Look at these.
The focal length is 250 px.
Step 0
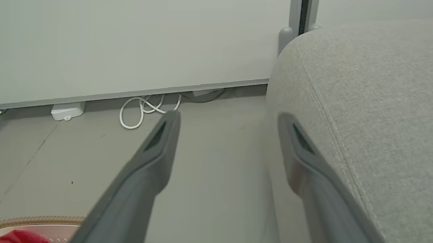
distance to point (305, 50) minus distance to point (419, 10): -258 mm
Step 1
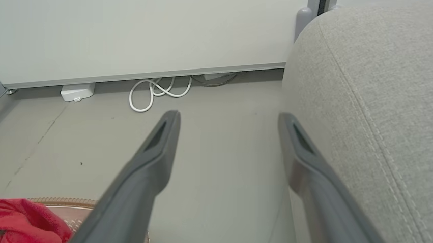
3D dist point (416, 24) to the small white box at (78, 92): 878 mm
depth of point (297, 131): 92 mm
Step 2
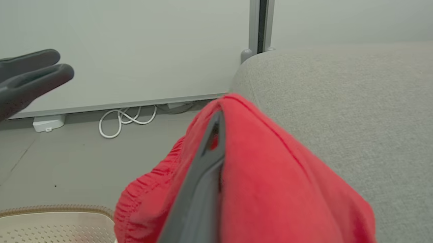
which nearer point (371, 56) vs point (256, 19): Point (371, 56)
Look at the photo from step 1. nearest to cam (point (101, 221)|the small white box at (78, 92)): Point (101, 221)
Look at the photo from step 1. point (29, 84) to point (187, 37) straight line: 546 mm
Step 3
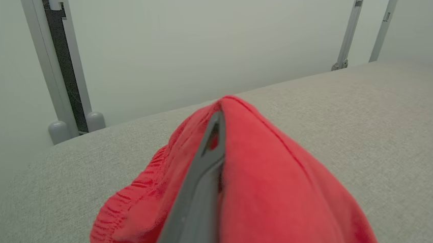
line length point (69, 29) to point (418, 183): 642 mm
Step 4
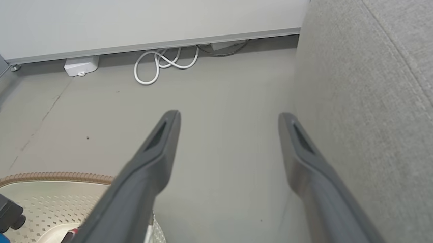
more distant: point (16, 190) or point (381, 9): Point (16, 190)
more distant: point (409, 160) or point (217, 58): Point (217, 58)
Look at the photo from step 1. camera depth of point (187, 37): 671 mm
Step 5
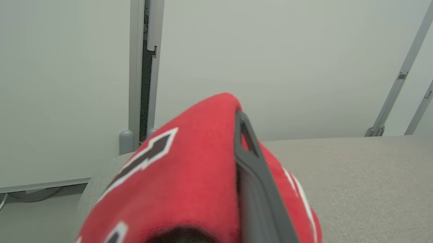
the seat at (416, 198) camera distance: 453 mm
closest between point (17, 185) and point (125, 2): Point (125, 2)
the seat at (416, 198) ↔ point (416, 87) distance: 788 mm
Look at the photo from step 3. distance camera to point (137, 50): 606 mm
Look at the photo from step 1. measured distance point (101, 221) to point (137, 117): 703 mm
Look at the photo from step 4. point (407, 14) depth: 178 mm
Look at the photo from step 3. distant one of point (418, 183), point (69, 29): Point (69, 29)
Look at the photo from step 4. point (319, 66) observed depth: 270 mm
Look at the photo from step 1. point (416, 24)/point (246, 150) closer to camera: Point (416, 24)
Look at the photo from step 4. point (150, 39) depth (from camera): 697 mm
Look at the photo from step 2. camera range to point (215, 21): 724 mm
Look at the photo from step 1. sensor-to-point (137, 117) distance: 735 mm
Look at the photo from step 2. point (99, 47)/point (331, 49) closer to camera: Point (331, 49)
